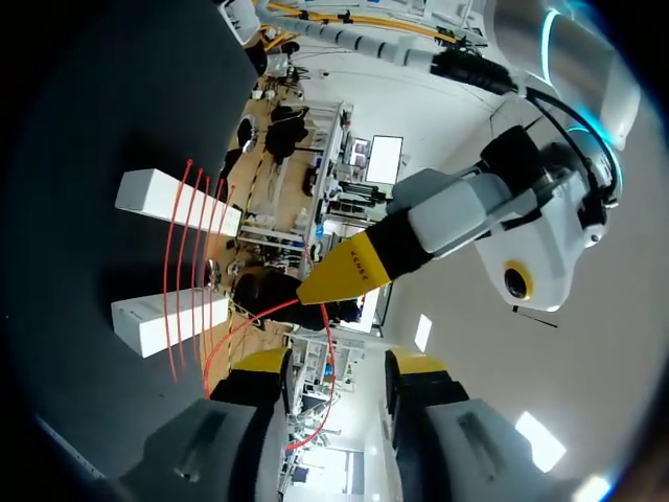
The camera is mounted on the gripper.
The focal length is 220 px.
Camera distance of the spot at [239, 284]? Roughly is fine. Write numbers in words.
One hundred forty-seven centimetres
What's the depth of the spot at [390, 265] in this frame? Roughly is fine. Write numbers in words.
Nine centimetres
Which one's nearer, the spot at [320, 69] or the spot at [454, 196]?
The spot at [454, 196]
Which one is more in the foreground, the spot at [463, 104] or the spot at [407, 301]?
The spot at [463, 104]
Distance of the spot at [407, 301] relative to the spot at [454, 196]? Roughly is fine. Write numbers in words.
Five hundred thirty-three centimetres
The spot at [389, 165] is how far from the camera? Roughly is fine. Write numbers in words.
Two hundred twenty-seven centimetres
